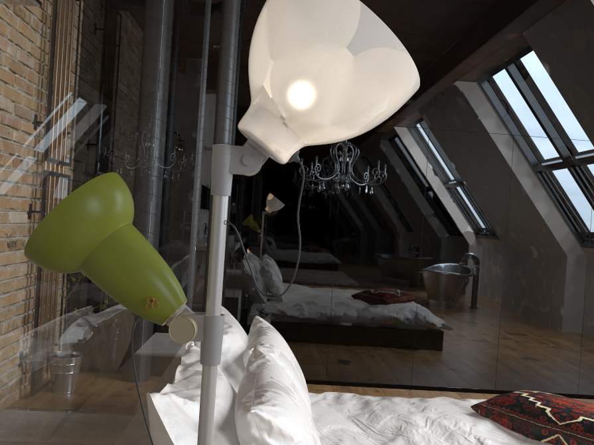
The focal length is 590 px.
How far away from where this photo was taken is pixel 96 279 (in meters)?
0.85

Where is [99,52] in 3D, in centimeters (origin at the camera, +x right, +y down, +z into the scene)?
(-47, -40, 141)

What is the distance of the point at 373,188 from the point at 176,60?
234 cm

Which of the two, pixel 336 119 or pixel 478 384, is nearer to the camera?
pixel 336 119

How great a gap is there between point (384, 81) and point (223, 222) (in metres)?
0.31

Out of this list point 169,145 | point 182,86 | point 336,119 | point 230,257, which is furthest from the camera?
point 230,257

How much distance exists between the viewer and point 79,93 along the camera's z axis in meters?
1.28

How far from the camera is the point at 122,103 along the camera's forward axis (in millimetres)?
1647

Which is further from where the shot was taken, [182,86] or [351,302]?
[351,302]

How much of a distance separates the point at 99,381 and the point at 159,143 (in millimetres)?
966

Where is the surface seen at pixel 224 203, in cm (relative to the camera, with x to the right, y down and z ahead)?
(-11, -3, 87)

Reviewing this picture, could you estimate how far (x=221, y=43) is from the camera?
13.8 ft

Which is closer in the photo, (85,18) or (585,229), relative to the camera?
(85,18)

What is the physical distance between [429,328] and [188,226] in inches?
88.9

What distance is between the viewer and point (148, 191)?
82.0 inches

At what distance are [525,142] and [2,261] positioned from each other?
169 inches

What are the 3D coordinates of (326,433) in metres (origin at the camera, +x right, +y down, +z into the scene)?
(0.12, 0.82, 2.28)

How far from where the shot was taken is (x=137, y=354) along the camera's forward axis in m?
2.06

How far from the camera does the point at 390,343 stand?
4.51 metres

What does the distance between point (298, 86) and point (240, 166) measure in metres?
0.15

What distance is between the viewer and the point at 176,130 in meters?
2.58

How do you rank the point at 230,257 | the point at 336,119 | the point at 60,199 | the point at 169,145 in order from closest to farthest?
the point at 336,119 < the point at 60,199 < the point at 169,145 < the point at 230,257

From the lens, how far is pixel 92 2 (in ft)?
4.38
